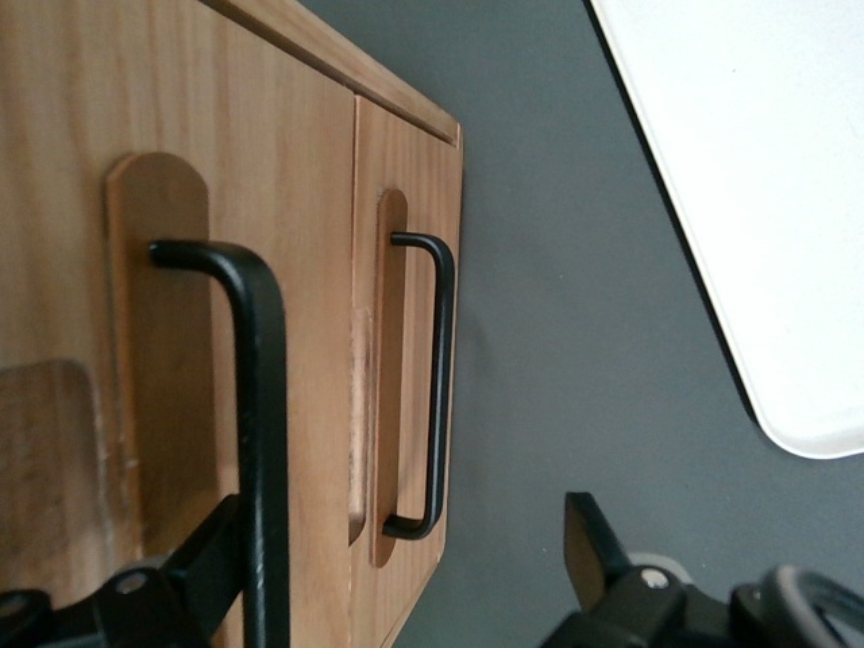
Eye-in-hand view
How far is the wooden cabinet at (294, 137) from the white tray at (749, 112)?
28.5 cm
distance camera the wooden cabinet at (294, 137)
18.7 cm
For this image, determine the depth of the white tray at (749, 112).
31.9 cm
